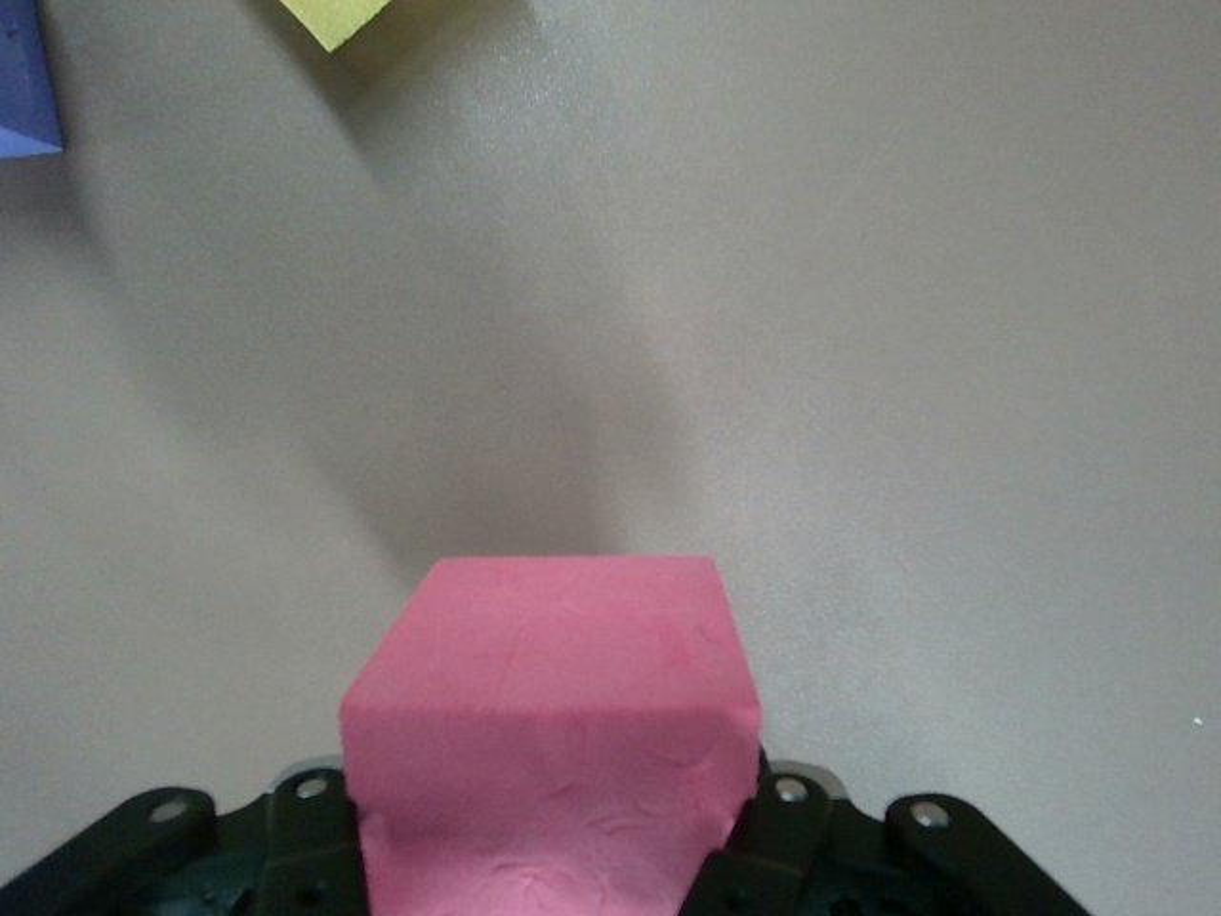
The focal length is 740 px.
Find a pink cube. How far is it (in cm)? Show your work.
Pixel: (548, 724)
Opposite edges: (342, 736), (758, 736)
Size in pixels = 758 - 342 = 416 px
Physical size ≈ 5.9 cm
Distance from the camera = focal length · physical size / size in pixels = 740 · 5.9 / 416 = 10.5 cm
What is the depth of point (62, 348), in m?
0.216
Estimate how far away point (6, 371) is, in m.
0.217
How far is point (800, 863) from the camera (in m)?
0.092
